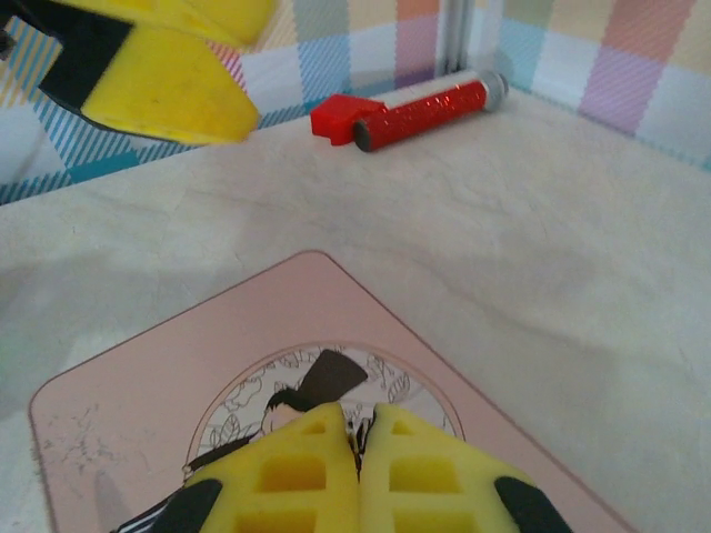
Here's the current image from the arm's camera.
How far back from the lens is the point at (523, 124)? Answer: 56.9 cm
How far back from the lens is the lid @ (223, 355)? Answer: 22.3 cm
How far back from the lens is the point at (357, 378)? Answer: 21.0 cm
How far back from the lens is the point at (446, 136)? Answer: 55.6 cm
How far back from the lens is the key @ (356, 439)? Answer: 7.7 cm
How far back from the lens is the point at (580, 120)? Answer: 57.1 cm
